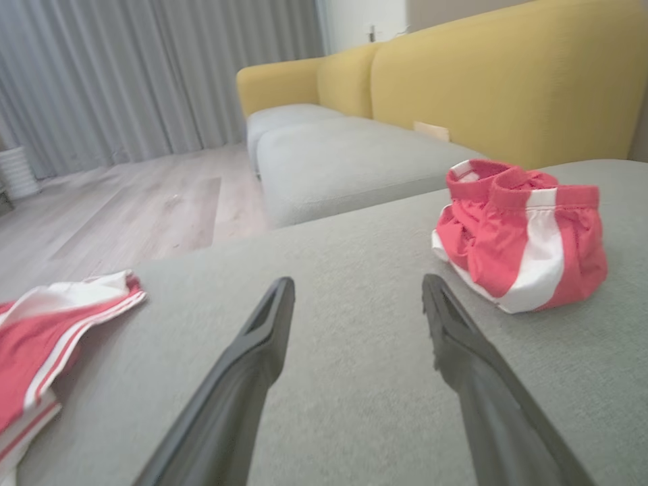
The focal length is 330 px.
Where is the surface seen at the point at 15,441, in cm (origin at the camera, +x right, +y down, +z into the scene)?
(-20.8, 13.4, 22.2)

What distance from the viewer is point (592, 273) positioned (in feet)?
0.777

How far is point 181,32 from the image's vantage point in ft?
10.829

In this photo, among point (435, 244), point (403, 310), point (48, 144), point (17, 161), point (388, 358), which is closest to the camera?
point (388, 358)

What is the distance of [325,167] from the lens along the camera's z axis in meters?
0.828

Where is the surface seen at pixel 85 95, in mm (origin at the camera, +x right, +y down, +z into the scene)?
(-2283, -1415, 3347)

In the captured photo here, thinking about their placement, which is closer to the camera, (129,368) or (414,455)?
(414,455)

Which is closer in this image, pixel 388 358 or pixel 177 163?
pixel 388 358

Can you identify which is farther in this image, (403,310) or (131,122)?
(131,122)

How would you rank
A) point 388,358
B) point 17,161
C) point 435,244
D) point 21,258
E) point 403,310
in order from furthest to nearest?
point 17,161, point 21,258, point 435,244, point 403,310, point 388,358

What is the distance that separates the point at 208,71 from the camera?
11.431 ft

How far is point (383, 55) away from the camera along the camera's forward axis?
1481 millimetres

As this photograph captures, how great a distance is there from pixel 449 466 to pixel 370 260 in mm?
214

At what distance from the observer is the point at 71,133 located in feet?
11.306

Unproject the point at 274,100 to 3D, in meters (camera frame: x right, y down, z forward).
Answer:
(-0.408, -1.194, 2.844)

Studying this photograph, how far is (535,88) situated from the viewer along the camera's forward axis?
2.288 feet

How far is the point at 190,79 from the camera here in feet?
11.402

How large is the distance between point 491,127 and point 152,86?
3.561m

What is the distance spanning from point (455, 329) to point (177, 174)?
2.988 m

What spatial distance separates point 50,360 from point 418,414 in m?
0.285

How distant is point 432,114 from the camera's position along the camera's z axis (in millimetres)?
1143

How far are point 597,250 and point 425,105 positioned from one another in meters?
1.083

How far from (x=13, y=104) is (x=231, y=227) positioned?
3.237 metres
